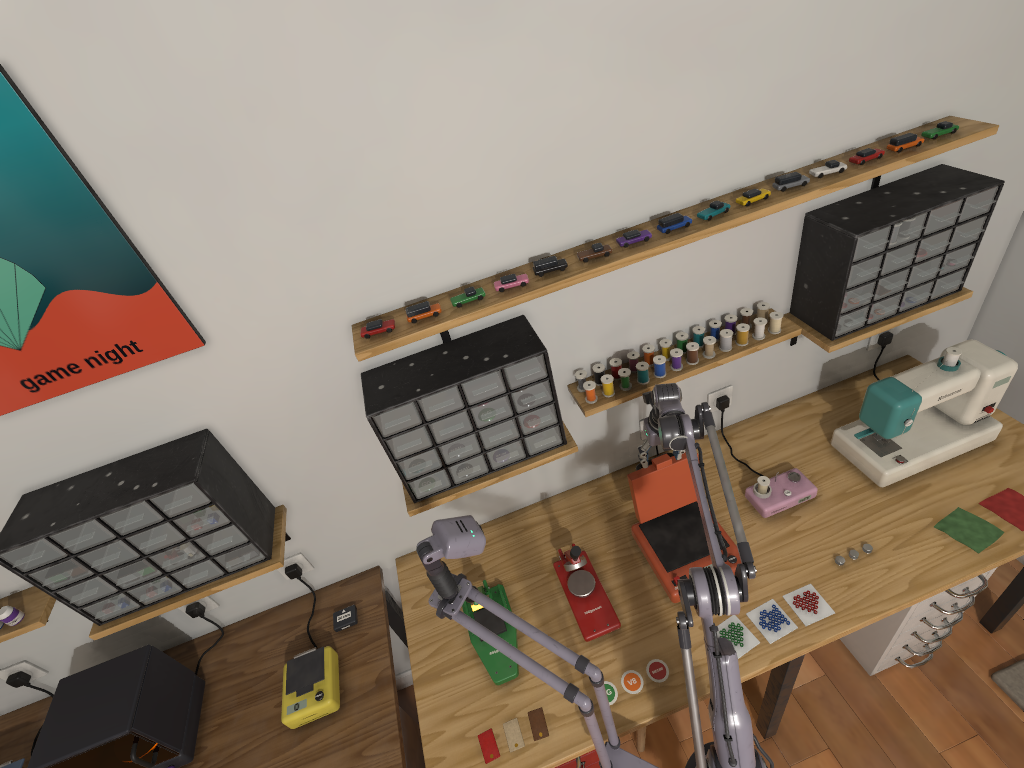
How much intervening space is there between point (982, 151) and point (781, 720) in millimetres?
1796

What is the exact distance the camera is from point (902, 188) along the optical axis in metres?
1.276

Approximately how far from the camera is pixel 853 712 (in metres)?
1.702

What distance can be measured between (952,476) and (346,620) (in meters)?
1.714

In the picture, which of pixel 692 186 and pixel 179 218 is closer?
pixel 179 218

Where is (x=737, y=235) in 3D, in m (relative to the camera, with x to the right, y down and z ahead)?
(0.553, -0.364, 1.273)

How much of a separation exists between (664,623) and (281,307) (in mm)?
1152

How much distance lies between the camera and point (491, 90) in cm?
92.6

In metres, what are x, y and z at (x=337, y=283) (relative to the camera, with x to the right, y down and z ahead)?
(-0.352, -0.203, 1.047)

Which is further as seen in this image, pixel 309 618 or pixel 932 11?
pixel 309 618

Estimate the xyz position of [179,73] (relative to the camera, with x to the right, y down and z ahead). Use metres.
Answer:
(-0.504, -0.471, 0.787)

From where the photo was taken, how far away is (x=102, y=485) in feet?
3.509

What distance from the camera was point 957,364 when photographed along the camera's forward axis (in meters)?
1.347

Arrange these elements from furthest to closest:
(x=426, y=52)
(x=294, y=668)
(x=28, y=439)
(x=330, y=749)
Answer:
1. (x=294, y=668)
2. (x=330, y=749)
3. (x=28, y=439)
4. (x=426, y=52)

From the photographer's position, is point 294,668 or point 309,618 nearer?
point 294,668

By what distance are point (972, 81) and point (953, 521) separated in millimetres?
1065

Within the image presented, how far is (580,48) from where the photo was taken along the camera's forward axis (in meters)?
0.930

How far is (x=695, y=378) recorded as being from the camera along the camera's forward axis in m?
1.530

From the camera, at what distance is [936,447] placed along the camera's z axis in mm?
1410

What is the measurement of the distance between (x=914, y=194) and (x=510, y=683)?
1.527 m

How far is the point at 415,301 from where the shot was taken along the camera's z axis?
44.12 inches

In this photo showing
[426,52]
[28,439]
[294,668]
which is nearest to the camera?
[426,52]

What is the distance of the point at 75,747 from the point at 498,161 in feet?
5.008
